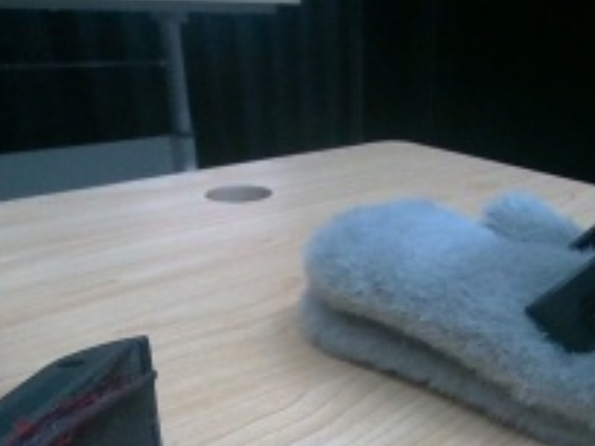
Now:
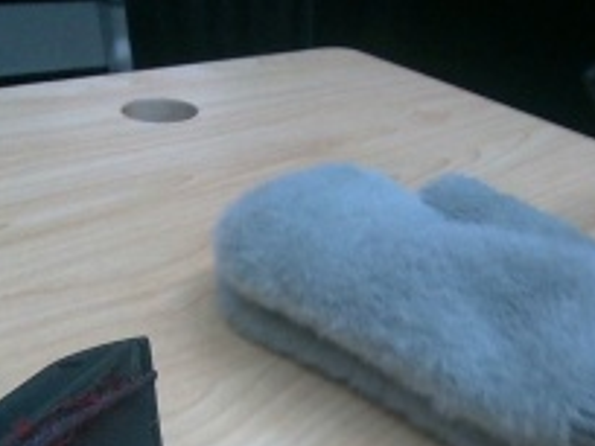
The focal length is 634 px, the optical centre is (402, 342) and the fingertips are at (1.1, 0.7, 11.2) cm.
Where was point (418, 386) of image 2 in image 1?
[500, 374]
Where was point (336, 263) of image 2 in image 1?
[426, 266]
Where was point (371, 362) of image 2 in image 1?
[454, 356]
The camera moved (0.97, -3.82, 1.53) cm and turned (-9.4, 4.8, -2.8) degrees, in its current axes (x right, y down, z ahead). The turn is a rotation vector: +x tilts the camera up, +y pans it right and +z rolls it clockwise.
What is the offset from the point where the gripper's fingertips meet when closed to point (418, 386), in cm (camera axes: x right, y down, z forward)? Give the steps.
In image 1: (500, 374)
Lens distortion: small
With the camera's turn undone = (500, 374) rotated by (9.4, -4.8, 2.8) degrees = (447, 273)
Shift in y = 273 - 386 = -113 px
Pixels from centre = 273 - 342 = -69 px
Depth = (focal length * move down - pixels from centre * move ahead) / shift = (634 * (-3.82) - (-69) * 1.53) / (-113) = (-2421.88 - (-105.57)) / (-113) = -2316.31 / (-113) = 20.5 cm
Right of the camera = (x - centre x) * depth / focal length = (418 - 402) * 20.5 / 634 = 0.5 cm
Down from the camera = (y - centre y) * depth / focal length = (386 - 342) * 20.5 / 634 = 1.4 cm
Offset = (right, down, depth) - fingertips = (0.5, 1.4, 20.5) - (1.1, 0.7, 11.2) = (-0.6, 0.7, 9.3) cm
Between the fingers? no
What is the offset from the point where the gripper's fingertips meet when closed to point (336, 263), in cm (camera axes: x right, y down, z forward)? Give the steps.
In image 1: (426, 266)
Lens distortion: small
With the camera's turn undone = (426, 266) rotated by (9.4, -4.8, 2.8) degrees = (379, 157)
Shift in y = 157 - 263 = -106 px
Pixels from centre = 157 - 342 = -185 px
Depth = (focal length * move down - pixels from centre * move ahead) / shift = (634 * (-3.82) - (-185) * 1.53) / (-106) = (-2421.88 - (-283.05)) / (-106) = -2138.83 / (-106) = 20.2 cm
Right of the camera = (x - centre x) * depth / focal length = (336 - 402) * 20.2 / 634 = -2.1 cm
Down from the camera = (y - centre y) * depth / focal length = (263 - 342) * 20.2 / 634 = -2.5 cm
Offset = (right, down, depth) - fingertips = (-2.1, -2.5, 20.2) - (1.1, 0.7, 11.2) = (-3.2, -3.2, 9.0) cm
Between the fingers? no
